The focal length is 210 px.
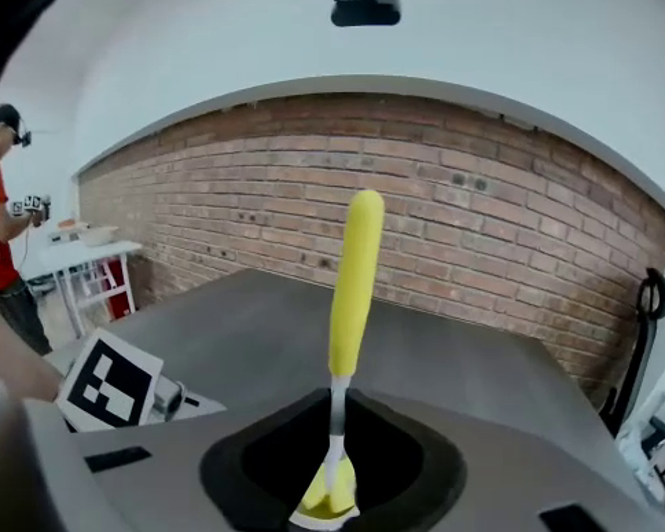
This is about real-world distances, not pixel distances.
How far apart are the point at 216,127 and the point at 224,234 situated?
1.643ft

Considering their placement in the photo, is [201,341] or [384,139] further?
[384,139]

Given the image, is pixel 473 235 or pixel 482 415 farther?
pixel 473 235

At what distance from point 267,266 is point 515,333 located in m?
0.991

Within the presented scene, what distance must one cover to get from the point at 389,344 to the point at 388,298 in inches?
10.03

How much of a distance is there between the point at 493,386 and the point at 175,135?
165.9cm

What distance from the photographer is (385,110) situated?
1.905 ft

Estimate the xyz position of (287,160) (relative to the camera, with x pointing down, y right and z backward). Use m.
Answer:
(-0.390, -0.165, -0.726)

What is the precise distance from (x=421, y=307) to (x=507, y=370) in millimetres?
337

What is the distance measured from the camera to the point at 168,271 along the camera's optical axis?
1.135m

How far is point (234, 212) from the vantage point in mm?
855

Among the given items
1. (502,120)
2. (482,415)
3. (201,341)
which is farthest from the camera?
(502,120)

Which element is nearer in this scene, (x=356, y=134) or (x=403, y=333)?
(x=403, y=333)

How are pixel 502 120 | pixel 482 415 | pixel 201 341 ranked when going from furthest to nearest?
1. pixel 502 120
2. pixel 201 341
3. pixel 482 415

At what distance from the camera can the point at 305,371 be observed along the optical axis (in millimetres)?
354

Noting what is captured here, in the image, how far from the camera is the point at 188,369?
31.0 cm

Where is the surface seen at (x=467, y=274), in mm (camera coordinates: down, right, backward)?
(20, 435, -595)

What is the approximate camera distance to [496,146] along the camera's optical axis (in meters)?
0.489

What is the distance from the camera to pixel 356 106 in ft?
1.989

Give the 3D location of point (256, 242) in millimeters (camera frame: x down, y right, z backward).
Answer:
(-100, -317, -845)

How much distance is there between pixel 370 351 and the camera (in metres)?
0.434

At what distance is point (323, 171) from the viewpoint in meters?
0.691

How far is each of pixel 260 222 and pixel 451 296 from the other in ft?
2.508
